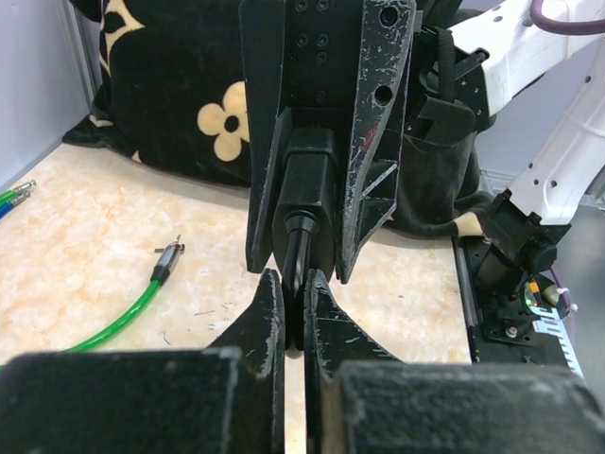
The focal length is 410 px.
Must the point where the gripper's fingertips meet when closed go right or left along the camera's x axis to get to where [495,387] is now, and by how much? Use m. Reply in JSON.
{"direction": "right", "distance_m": 0.017}

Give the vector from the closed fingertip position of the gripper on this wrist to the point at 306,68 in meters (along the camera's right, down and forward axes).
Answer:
(0.004, -0.096, 0.049)

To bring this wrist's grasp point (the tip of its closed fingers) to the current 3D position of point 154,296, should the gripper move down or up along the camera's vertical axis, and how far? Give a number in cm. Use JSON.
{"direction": "down", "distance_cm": 6.8}

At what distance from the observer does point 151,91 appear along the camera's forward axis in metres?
0.61

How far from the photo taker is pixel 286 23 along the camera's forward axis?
186 millimetres

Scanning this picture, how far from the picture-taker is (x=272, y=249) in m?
0.16

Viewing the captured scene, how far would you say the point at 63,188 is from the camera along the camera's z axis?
25.36 inches

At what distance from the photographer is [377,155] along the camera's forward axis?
20.7cm

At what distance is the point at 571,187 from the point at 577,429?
0.50 metres

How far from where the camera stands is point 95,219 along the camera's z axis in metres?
0.60

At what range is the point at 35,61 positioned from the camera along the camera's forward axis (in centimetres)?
67.7

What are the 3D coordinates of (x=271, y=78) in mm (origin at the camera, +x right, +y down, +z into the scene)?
(-14, -67, 183)

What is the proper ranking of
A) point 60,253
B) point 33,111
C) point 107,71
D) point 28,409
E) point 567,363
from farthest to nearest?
point 33,111 > point 107,71 > point 60,253 > point 567,363 > point 28,409

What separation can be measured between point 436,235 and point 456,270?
2.49 inches

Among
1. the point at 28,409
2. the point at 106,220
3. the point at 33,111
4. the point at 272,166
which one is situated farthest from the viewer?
the point at 33,111

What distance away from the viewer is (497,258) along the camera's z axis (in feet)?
1.79

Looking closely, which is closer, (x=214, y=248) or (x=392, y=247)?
(x=214, y=248)

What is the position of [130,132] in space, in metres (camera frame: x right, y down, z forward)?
(-0.287, -0.157, 0.676)

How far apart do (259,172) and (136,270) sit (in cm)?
42.4

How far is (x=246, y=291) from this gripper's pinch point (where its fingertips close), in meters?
0.40

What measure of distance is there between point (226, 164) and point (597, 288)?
591 mm

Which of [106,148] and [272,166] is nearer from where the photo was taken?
[272,166]

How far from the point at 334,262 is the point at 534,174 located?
1.336 feet

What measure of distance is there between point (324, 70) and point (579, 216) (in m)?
0.74

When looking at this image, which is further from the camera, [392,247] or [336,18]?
[392,247]

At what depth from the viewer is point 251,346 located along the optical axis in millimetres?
80

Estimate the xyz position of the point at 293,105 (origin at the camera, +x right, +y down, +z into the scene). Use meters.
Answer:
(-0.005, -0.061, 0.206)
